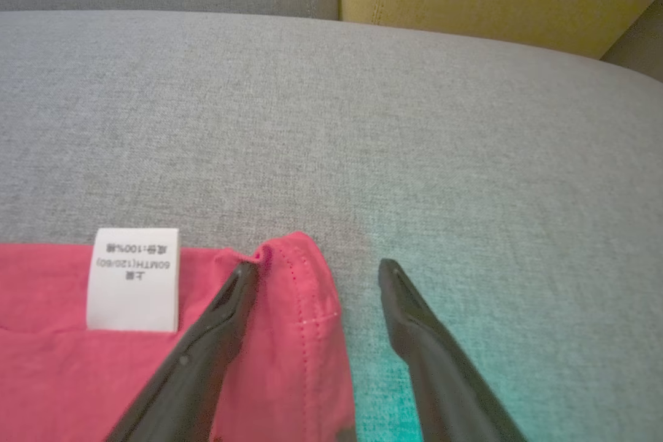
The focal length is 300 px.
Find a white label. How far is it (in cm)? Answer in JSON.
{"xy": [132, 277], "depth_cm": 9.2}
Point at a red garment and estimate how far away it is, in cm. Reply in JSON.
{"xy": [29, 378], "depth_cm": 8.5}
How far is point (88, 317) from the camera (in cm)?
9.1
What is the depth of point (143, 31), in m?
0.179
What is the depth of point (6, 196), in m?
0.117
